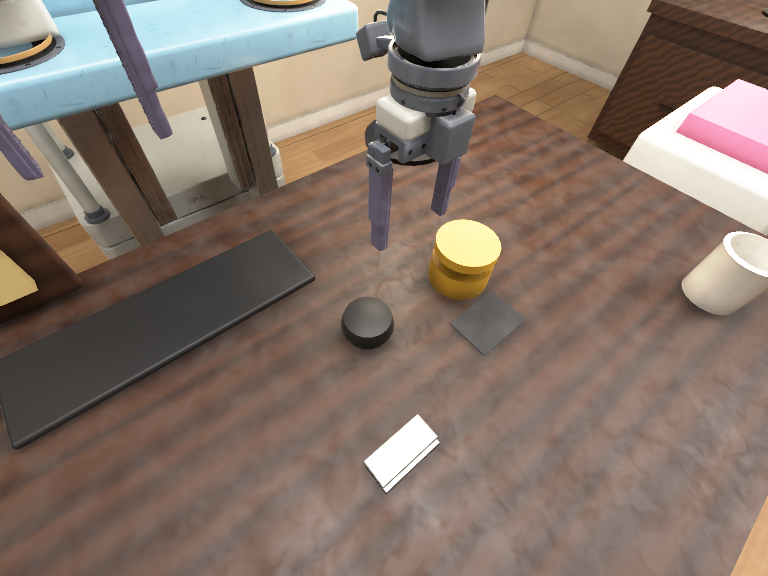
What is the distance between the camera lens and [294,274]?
608 mm

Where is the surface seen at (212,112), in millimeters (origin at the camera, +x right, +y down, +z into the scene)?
(-366, -375, 805)

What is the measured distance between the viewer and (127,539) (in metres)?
0.397

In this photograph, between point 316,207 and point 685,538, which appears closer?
point 685,538

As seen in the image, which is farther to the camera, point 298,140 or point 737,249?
point 298,140

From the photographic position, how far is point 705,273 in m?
0.596

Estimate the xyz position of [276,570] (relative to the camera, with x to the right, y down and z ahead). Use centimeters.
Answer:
(-11.1, 29.1, 38.8)

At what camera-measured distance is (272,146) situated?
1.084 meters

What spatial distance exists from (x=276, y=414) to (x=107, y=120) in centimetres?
60.2

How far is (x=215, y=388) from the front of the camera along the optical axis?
501 millimetres

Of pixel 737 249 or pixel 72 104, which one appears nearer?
pixel 72 104

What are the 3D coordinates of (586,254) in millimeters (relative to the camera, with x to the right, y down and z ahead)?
(369, -61, 686)

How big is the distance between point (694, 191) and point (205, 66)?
108.2cm

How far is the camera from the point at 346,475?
445mm

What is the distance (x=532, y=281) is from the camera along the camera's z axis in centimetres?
64.1

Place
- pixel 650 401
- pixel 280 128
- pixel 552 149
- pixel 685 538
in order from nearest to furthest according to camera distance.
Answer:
pixel 685 538 → pixel 650 401 → pixel 552 149 → pixel 280 128

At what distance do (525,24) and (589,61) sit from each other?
0.598 metres

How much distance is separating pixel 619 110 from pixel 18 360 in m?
2.573

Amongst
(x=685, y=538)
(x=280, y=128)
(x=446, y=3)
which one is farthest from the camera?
(x=280, y=128)

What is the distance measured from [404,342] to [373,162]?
305mm

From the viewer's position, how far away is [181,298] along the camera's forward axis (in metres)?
0.569

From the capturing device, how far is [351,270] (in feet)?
2.085

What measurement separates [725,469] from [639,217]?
0.474 metres
